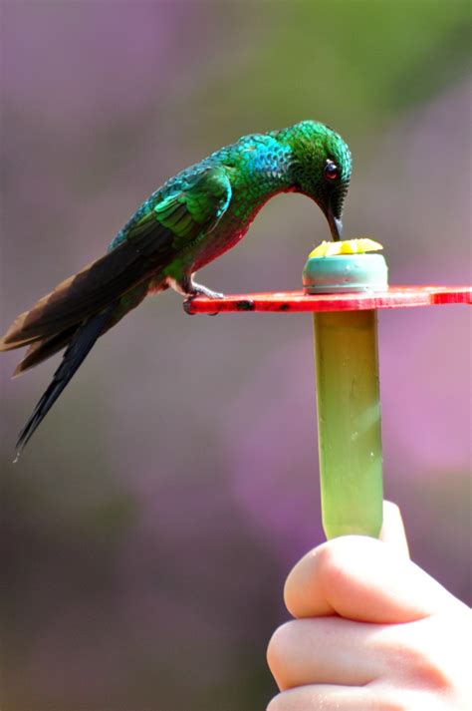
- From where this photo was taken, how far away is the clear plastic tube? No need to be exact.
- 298 mm
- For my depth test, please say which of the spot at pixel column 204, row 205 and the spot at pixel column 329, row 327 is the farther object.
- The spot at pixel column 204, row 205
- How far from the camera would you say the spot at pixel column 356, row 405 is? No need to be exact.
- 298 mm
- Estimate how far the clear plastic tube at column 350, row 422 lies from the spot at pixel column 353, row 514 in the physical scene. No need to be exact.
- 21 mm
